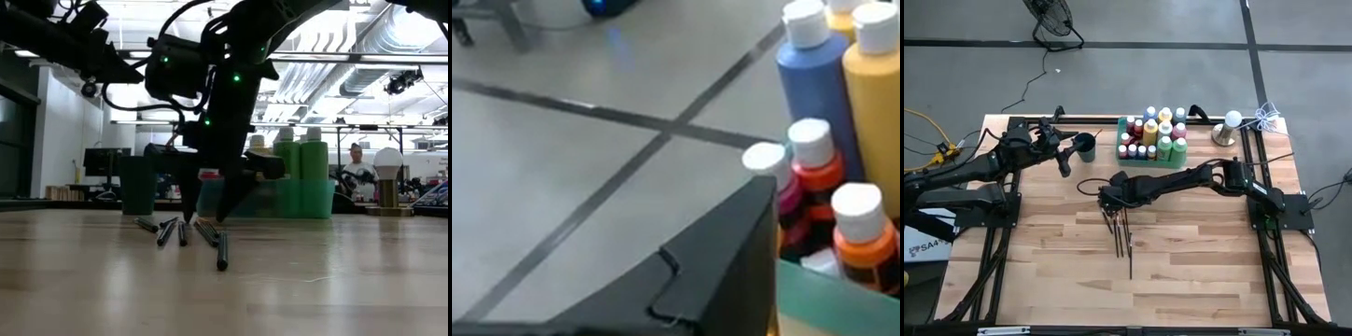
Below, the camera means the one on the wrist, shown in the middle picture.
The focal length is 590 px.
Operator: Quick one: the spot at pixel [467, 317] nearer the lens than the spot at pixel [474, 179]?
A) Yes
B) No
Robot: A)
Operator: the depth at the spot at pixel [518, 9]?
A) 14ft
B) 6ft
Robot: A)
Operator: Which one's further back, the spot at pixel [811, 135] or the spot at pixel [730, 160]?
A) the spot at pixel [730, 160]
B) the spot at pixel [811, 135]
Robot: A)
